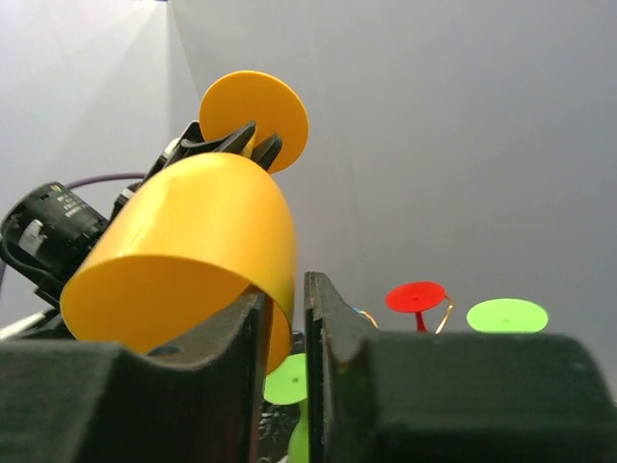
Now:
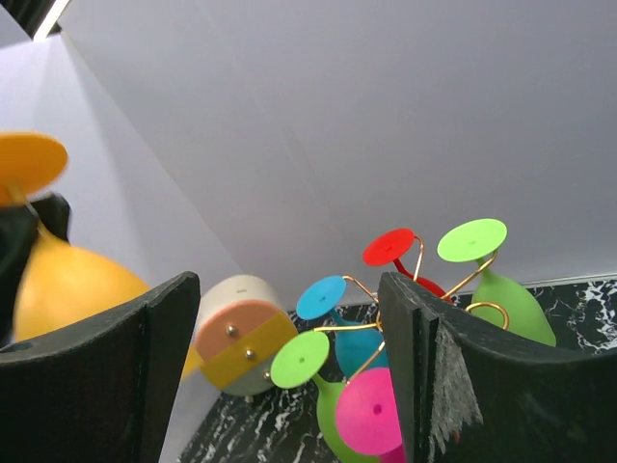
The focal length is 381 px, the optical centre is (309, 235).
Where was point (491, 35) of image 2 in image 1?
[577, 124]
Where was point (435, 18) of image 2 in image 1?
[525, 92]
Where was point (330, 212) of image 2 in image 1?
[359, 245]
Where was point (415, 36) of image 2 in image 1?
[500, 102]
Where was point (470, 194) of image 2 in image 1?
[506, 273]
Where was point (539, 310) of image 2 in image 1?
hidden
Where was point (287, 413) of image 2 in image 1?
hidden
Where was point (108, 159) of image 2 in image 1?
[167, 127]
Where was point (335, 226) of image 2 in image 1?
[360, 260]
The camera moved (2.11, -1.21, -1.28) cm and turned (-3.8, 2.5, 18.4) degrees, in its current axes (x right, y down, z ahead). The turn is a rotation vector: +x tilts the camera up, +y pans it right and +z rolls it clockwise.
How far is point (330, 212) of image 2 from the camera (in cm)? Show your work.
Same point in image 1: (359, 245)
Lens distortion: small
Corrected for the turn = (359, 245) rotated by (3.8, -2.5, -18.4) degrees = (339, 207)
Disparity in x = 339 - 330 = 9 px, too small to triangulate
Depth ≈ 92.6 cm
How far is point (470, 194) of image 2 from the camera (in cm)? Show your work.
Same point in image 1: (506, 273)
Lens distortion: small
Corrected for the turn = (506, 273) rotated by (3.8, -2.5, -18.4) degrees = (484, 187)
Disparity in x = 484 - 470 = 14 px
Pixels from centre = 484 - 309 = 175 px
Depth = (focal length × move right - pixels from centre × move ahead) / disparity = (381 × 2.11 - 175 × (-1.28)) / 14 = (803.91 - (-224)) / 14 = 1027.91 / 14 = 73.4 cm
